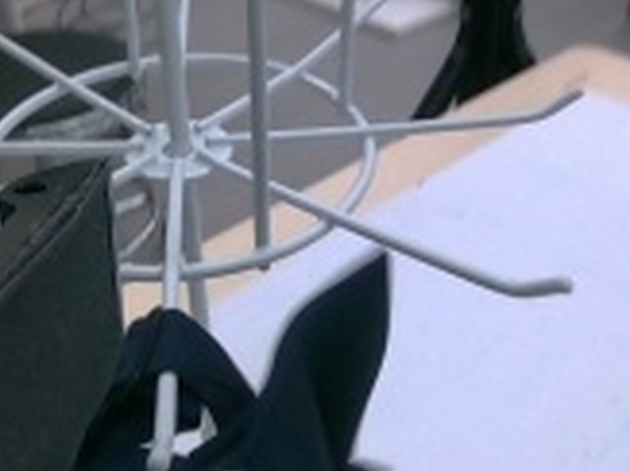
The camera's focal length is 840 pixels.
Q1. Do you think the point at x=396, y=333 or the point at x=465, y=86 is closer to the camera?
A1. The point at x=396, y=333.

Q2. Compare the depth of the point at x=554, y=125 and the point at x=357, y=252; which is closer to the camera?
A2. The point at x=357, y=252.

Q3. The point at x=376, y=422 and the point at x=477, y=314: which of them is farther from the lens?
A3. The point at x=477, y=314.

Q4. Looking at this photo, what's the depth of the point at x=570, y=241, in meters?
A4. About 0.528 meters.

